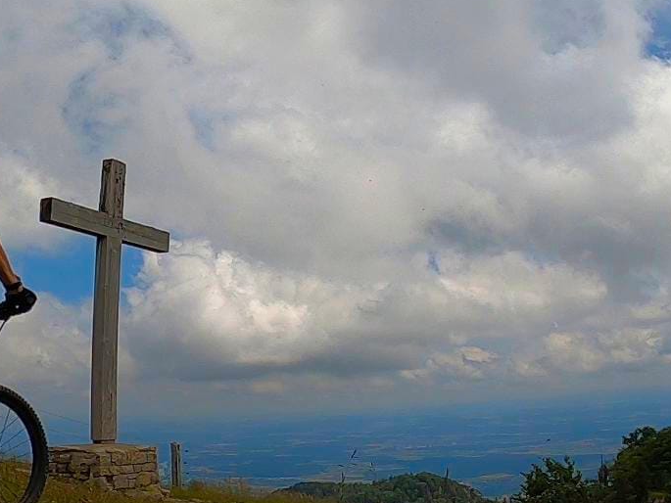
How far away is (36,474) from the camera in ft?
22.0

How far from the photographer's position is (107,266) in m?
13.0

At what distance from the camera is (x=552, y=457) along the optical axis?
118ft

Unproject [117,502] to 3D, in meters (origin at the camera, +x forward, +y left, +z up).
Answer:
(9.39, 2.03, -2.32)

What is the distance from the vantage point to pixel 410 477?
8.96 m

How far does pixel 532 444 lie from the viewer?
845 cm

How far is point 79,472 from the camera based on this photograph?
11.8 m

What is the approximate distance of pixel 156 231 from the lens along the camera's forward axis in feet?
45.1

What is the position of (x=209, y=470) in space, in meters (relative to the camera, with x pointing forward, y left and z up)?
(14.56, 1.82, -3.15)

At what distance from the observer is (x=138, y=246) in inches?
533

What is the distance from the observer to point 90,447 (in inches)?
480
